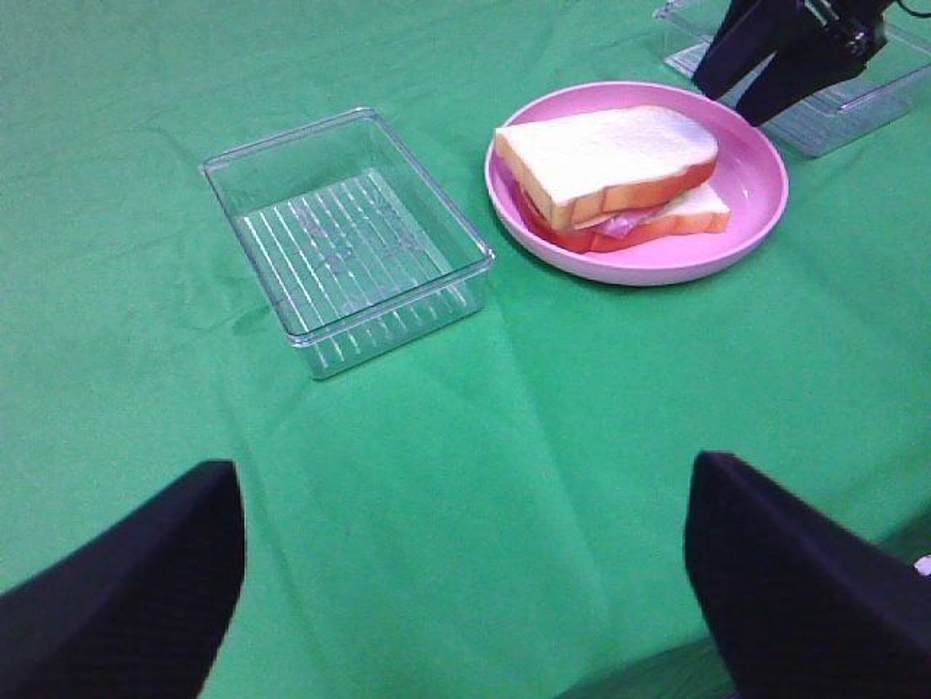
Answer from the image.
- How far does the bread @ x=589, y=166 sit from the gripper fingertips? Answer in a sentence.
- The bread @ x=589, y=166 is located 15.4 inches from the end effector's fingertips.
